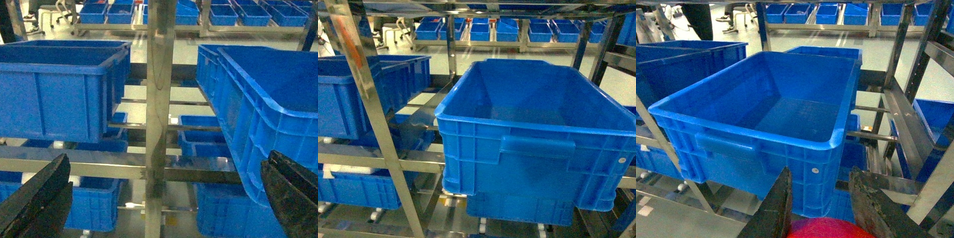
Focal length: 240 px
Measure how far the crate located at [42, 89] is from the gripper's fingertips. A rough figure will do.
Roughly 44 cm.
